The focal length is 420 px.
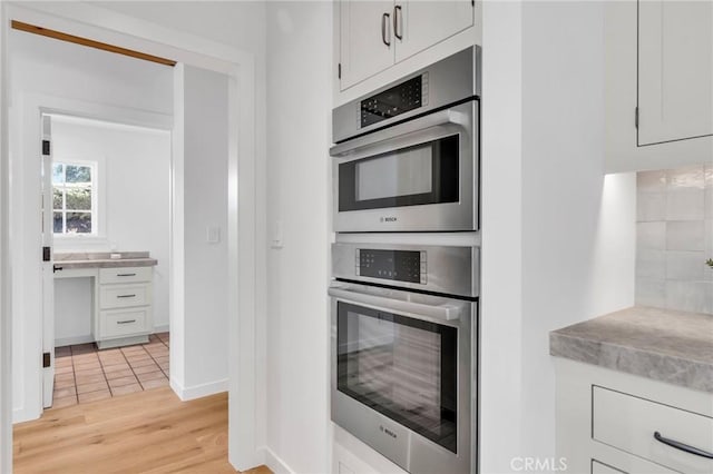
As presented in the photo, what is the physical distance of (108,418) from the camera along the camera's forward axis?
2.73m

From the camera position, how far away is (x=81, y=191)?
4879 mm

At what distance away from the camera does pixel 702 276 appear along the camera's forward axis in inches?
52.8

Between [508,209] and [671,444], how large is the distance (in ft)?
1.97

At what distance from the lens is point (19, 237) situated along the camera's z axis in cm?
270

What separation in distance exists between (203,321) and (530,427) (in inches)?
103

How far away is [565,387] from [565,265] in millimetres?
314

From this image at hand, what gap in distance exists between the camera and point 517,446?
968 millimetres

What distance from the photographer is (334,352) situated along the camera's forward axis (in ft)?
5.32

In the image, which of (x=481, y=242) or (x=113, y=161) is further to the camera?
(x=113, y=161)

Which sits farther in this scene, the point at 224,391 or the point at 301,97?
the point at 224,391

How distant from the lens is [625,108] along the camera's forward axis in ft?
4.08

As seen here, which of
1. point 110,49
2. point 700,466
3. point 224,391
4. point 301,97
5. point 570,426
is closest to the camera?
point 700,466

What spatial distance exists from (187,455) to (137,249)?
353 cm

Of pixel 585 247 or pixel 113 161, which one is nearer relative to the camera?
pixel 585 247

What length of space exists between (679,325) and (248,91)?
1973 millimetres

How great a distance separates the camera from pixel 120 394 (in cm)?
315

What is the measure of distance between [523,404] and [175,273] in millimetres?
2831

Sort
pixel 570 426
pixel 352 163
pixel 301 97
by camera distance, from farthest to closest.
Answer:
pixel 301 97 > pixel 352 163 > pixel 570 426

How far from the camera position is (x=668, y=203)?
1.42 meters

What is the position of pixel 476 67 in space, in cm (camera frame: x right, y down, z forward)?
(31, -44, 108)

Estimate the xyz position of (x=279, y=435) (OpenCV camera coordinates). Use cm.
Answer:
(-38, 97, 205)

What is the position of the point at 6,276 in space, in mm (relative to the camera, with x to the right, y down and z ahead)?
(-1291, 146, 1542)
